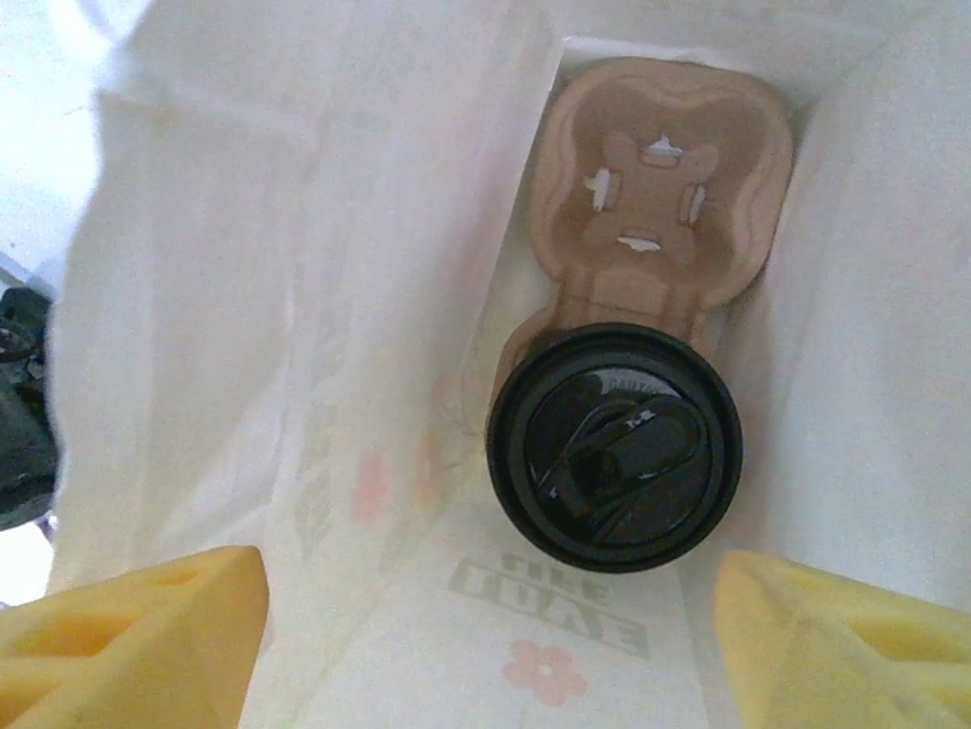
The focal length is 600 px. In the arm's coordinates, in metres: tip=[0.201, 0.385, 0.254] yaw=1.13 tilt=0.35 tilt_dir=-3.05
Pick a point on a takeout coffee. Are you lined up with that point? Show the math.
Takeout coffee: at (616, 448)
Going straight down, the gripper lands at: (550, 407)
Offset right in the picture ≈ 0.023 m
Offset up in the picture ≈ -0.010 m
Picture right, in the arm's axes = (cos(yaw), sin(yaw)) = (cos(1.13), sin(1.13)) = (0.427, 0.904)
Picture up, in the arm's axes = (-sin(yaw), cos(yaw)) = (-0.904, 0.427)
Move = offset right × picture right + offset up × picture up = 0.023 × (0.427, 0.904) + (-0.010) × (-0.904, 0.427) = (0.019, 0.017) m
Target = tip + move = (0.201, 0.385) + (0.019, 0.017) = (0.220, 0.402) m
Distance to move = √(0.019² + 0.017²) = 0.025 m
Lined up (within 0.02 m)? 0.025 ≥ 0.02, so no
